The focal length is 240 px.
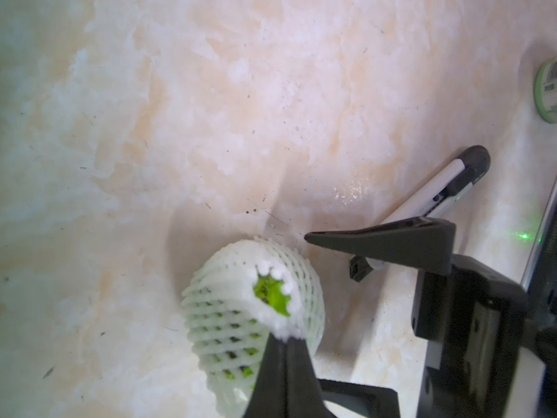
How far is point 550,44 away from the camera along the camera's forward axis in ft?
0.776

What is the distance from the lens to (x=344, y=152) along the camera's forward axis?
0.188 meters

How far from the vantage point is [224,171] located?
16.6cm

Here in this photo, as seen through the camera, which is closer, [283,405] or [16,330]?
[283,405]

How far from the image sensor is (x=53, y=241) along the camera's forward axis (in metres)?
0.145

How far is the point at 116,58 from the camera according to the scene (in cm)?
14.7

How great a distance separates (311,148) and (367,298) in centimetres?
12.6

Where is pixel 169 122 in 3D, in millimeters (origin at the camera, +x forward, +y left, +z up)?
(156, 71, 53)

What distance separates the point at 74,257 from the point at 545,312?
43.3cm

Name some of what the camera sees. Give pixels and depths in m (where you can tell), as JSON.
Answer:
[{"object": "white foam net", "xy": [231, 319]}, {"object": "pen", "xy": [437, 188], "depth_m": 0.197}, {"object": "custard apple", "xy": [272, 290]}]

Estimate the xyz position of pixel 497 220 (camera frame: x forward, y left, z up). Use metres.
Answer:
(0.232, -0.219, -0.011)

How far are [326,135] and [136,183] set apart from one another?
137 millimetres

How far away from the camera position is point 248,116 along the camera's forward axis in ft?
0.552

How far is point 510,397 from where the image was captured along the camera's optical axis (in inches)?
4.07

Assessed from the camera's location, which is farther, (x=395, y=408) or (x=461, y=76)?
(x=461, y=76)

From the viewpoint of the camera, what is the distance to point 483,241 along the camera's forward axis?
23.0cm

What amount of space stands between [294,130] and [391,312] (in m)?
0.167

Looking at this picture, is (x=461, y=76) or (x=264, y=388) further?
(x=461, y=76)
